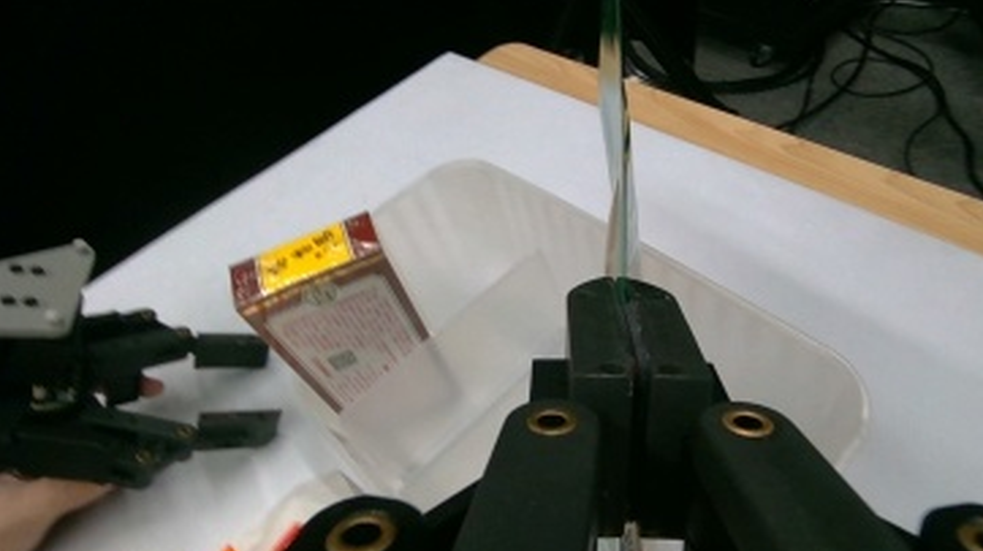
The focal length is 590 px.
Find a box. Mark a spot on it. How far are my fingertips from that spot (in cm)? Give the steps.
Where the fingertips would meet: at (610, 343), depth: about 11.2 cm
Box: at (321, 302), depth: about 23.3 cm
Forward = object depth - fingertip depth = 23.3 - 11.2 = 12.1 cm
Right of the fingertips: about -10.5 cm
Down from the fingertips: about -0.9 cm
Total distance = sqrt(forward^2 + right^2 + down^2) = sqrt(12.1^2 + (-10.5)^2 + (-0.9)^2) = 16.0 cm
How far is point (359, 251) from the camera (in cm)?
22.6
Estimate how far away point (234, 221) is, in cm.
47.1
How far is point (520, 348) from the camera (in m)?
0.324
